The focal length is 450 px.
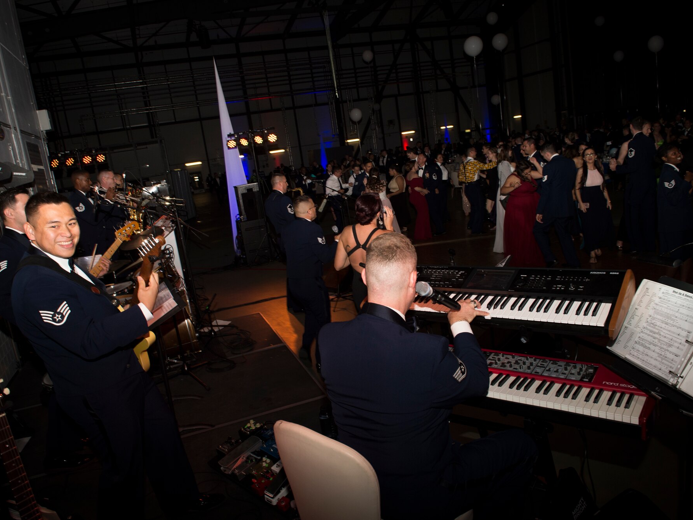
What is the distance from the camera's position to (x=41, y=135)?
8052mm

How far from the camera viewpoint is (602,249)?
728 centimetres

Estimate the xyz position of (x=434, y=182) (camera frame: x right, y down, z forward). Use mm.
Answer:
(1864, -1655, 9631)

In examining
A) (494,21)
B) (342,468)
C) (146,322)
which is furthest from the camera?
(494,21)

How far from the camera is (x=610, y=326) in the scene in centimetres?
228

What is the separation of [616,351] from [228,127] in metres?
8.93

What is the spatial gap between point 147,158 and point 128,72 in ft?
25.0

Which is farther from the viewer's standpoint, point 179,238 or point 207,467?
point 179,238

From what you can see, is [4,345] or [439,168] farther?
[439,168]

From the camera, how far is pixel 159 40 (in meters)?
20.4

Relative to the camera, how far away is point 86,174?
20.1ft

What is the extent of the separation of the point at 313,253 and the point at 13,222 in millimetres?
2480

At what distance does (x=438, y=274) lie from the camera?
3319 mm

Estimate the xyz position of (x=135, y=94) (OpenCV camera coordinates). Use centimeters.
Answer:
(-963, -756, 2025)

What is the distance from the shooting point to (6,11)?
7.10m

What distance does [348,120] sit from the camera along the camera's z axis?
2354cm

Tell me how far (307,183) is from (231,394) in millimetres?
12148

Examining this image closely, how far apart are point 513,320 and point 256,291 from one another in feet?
18.3

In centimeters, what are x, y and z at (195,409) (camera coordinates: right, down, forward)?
(-138, 136, 407)

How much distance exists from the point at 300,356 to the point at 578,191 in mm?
4825

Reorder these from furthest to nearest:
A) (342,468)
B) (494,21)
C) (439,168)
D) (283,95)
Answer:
1. (494,21)
2. (283,95)
3. (439,168)
4. (342,468)

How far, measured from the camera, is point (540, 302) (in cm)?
266

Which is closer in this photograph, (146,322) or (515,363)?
(146,322)
